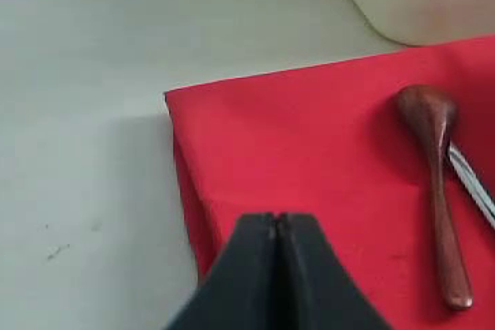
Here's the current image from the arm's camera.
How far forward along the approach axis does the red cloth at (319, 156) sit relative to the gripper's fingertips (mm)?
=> about 273 millimetres
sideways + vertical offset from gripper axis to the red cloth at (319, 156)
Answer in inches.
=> right 1.0 inches, down 4.6 inches
